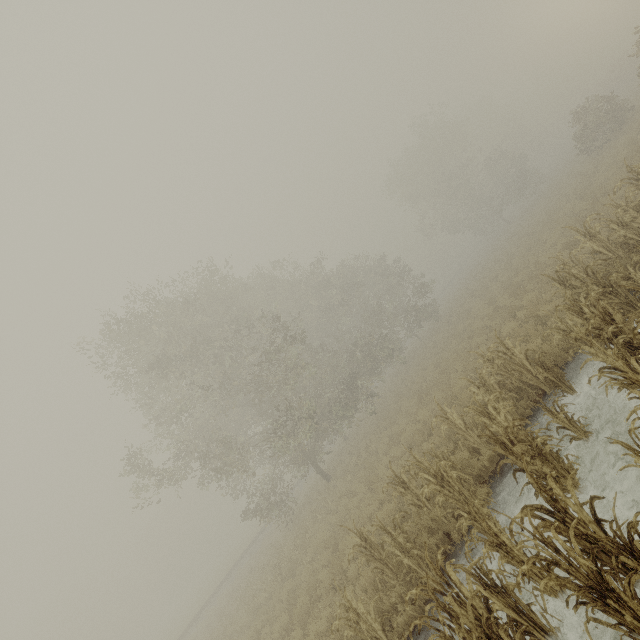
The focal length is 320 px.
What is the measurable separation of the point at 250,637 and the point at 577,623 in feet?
40.1

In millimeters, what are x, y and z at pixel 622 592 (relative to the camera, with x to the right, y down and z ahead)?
(3037, 2736, 3213)

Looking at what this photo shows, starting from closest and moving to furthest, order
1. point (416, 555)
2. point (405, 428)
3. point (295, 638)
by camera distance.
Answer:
point (416, 555), point (295, 638), point (405, 428)

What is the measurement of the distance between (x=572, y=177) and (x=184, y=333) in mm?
30871

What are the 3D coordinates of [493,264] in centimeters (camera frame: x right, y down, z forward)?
(1567, -501, 2891)

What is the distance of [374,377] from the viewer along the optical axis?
25.2m

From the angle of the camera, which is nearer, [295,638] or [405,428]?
[295,638]

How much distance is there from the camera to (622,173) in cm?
1395

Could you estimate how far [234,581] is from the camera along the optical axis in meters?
25.0

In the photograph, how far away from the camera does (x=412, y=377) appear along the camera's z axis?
22922mm

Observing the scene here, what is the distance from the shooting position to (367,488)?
13383 mm

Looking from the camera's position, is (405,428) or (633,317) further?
(405,428)

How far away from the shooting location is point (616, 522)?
3.84 metres

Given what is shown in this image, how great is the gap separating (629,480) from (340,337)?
69.5 feet

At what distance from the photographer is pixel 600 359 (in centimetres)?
552

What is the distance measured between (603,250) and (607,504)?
21.7ft

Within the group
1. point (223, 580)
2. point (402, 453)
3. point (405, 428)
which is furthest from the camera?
point (223, 580)

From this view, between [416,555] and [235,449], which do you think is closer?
[416,555]
